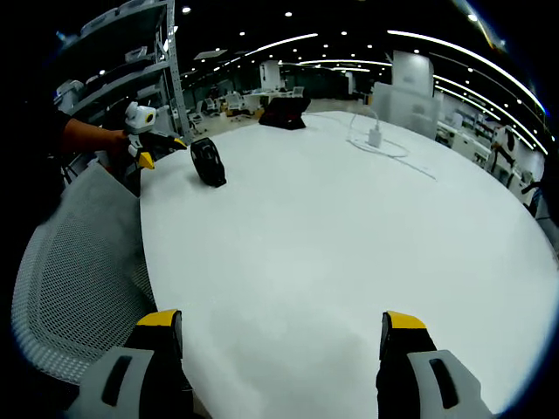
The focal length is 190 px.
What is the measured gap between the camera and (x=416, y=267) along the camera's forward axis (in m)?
0.173

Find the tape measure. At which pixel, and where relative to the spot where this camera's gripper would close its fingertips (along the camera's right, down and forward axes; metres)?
[208,162], offset (-0.146, -0.173, 0.201)

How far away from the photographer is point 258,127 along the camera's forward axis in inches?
25.70

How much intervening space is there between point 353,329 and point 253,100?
458.5 cm

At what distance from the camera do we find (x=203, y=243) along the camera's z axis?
0.230 meters

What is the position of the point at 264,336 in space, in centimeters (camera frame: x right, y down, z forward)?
(-1.6, 10.4, 14.2)

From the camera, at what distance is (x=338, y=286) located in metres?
0.173

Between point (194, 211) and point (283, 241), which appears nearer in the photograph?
point (283, 241)

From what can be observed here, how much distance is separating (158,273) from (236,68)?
587.3 cm

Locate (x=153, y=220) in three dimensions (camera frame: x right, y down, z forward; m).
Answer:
(-0.232, 0.000, 0.277)

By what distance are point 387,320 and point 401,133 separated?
28.71 inches

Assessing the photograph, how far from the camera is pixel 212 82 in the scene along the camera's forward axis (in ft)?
13.031

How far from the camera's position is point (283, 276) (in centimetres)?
18.8

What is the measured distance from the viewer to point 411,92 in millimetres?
716

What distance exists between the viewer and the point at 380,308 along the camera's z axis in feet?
0.487

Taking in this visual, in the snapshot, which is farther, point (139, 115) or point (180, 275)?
point (139, 115)

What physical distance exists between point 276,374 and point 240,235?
6.73 inches

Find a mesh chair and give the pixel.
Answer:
(78, 262)

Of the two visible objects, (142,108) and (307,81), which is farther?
(307,81)
